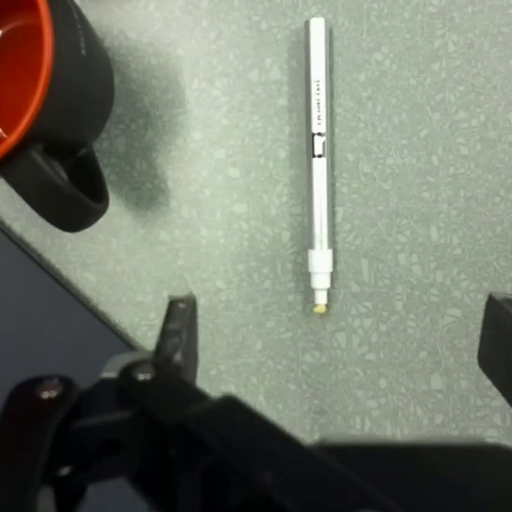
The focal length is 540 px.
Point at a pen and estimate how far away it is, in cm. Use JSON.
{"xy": [316, 28], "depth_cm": 23.5}
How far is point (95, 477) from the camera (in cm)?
11.5
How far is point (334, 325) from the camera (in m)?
0.251
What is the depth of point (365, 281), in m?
0.247
